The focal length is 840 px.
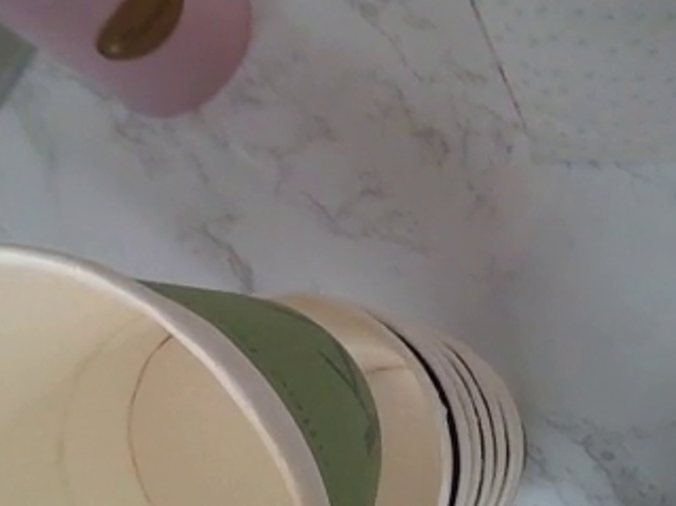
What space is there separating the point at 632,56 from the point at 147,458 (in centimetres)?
20.4

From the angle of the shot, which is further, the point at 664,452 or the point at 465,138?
the point at 465,138

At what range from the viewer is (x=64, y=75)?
0.55 metres

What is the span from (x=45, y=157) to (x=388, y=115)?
235 millimetres

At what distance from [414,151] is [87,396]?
1.024 ft

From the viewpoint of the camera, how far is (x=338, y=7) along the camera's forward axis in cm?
48.5

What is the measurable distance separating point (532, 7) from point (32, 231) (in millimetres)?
378

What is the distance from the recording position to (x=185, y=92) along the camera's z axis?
1.595ft

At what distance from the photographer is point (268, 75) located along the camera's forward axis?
493 mm

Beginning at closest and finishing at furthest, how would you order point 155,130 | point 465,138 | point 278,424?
point 278,424 → point 465,138 → point 155,130

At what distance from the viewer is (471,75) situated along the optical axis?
44.6 centimetres

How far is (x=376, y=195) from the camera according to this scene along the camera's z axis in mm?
451

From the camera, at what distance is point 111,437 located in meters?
0.17

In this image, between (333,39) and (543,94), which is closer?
(543,94)

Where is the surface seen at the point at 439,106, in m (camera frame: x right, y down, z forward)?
(0.054, -0.078, 0.449)

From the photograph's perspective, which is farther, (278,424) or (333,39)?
(333,39)

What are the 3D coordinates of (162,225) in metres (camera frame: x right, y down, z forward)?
(-0.105, -0.016, 0.498)

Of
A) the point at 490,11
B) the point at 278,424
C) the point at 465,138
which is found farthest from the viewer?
the point at 465,138

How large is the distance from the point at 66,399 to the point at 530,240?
300 millimetres

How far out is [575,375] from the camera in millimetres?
395

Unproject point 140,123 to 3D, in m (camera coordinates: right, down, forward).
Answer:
(-0.123, -0.080, 0.520)

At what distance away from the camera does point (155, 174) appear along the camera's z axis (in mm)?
507

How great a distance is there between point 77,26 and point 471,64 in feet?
0.66
